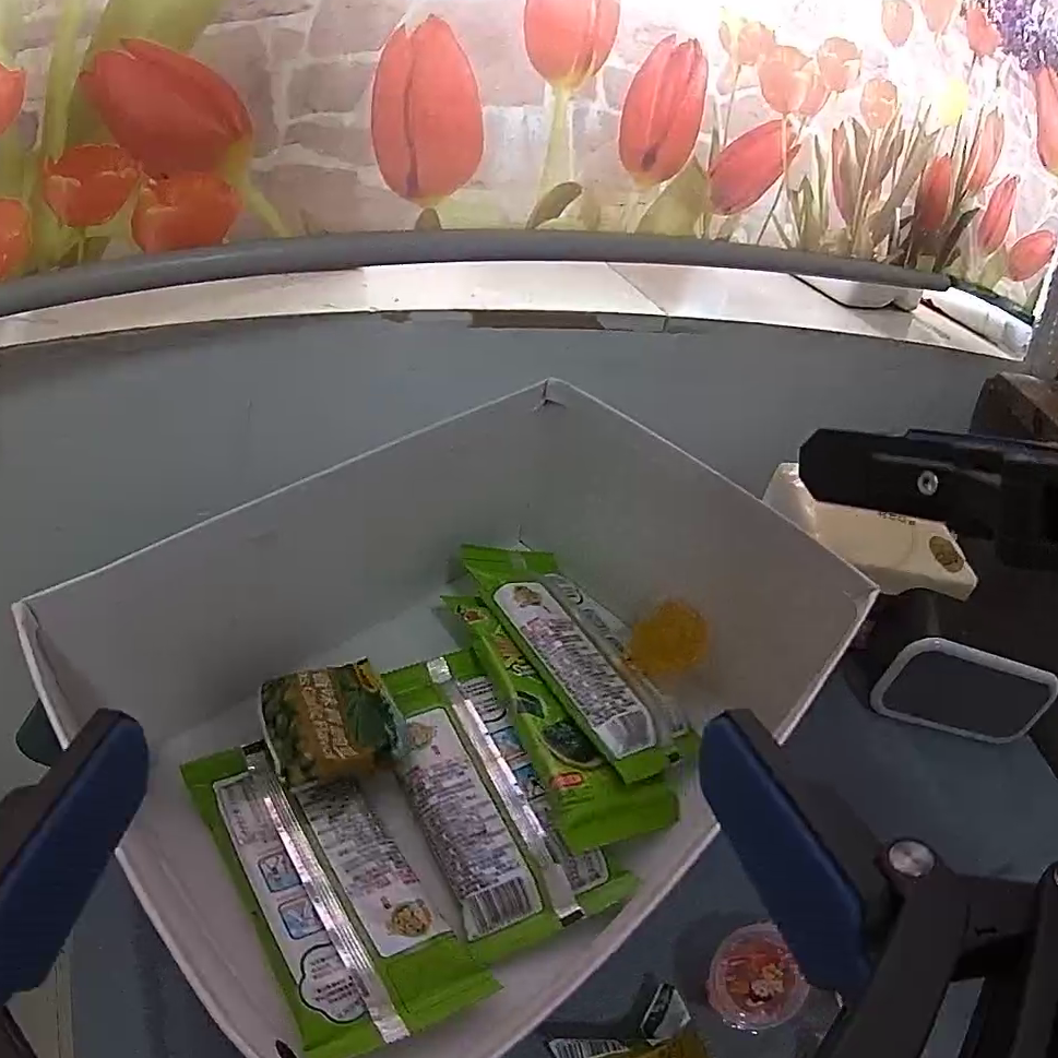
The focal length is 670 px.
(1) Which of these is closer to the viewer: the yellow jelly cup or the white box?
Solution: The white box, it seems.
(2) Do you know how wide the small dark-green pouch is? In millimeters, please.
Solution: roughly 57 millimetres
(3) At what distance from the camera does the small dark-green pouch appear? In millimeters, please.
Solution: Approximately 282 millimetres.
